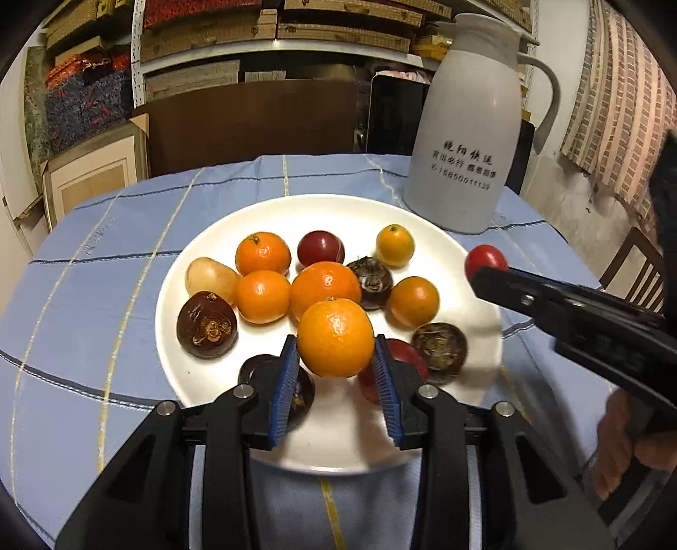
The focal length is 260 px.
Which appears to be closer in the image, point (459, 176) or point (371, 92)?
point (459, 176)

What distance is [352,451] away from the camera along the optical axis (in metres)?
0.114

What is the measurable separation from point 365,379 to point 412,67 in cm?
124.4

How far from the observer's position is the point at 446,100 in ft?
0.751

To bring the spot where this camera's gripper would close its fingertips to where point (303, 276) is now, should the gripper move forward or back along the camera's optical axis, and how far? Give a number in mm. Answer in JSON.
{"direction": "forward", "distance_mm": 33}

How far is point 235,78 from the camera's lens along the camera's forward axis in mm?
723

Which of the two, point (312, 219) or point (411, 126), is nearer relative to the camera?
point (312, 219)

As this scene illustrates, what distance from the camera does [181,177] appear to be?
1.239ft

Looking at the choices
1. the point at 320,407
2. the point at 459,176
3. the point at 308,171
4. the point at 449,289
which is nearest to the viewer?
the point at 320,407

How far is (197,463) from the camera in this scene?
0.109 meters

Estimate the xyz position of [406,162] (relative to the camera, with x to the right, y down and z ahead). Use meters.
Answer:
(0.145, -0.235, 0.475)

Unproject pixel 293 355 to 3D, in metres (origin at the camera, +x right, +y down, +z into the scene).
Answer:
(-0.017, 0.032, 0.105)

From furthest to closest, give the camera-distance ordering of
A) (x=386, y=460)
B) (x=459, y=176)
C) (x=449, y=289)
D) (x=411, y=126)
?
(x=411, y=126) → (x=459, y=176) → (x=449, y=289) → (x=386, y=460)

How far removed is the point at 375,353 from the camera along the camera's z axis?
111 millimetres

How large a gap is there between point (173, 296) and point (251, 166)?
1.040 ft

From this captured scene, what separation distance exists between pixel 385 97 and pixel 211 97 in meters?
0.667

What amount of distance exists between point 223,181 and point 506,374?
43.6cm

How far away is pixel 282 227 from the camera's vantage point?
0.845ft

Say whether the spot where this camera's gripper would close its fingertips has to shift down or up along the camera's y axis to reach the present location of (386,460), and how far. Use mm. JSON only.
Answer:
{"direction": "down", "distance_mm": 49}

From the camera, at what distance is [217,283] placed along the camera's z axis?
0.163 meters

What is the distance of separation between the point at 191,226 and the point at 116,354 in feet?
0.588

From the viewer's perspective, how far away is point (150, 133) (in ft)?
2.270

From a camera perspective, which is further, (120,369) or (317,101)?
(317,101)

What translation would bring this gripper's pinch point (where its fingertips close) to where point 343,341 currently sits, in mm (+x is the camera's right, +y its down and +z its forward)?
(4, -10, -29)

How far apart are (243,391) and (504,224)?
0.424m

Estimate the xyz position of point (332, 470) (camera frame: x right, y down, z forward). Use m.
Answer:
(-0.001, 0.085, 0.093)

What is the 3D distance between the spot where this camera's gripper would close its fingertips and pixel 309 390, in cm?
2.9
